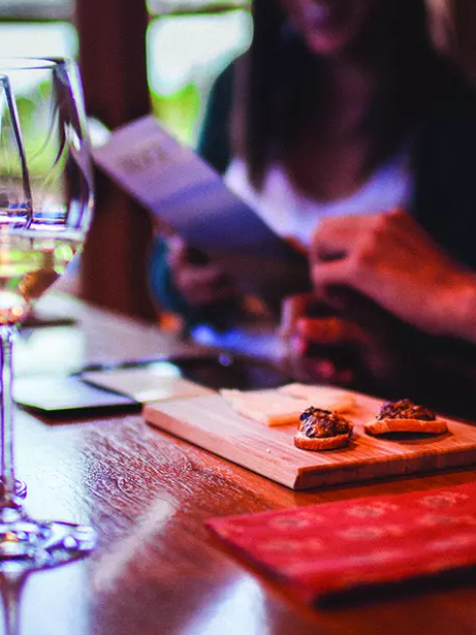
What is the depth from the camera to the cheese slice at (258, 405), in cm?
76.5
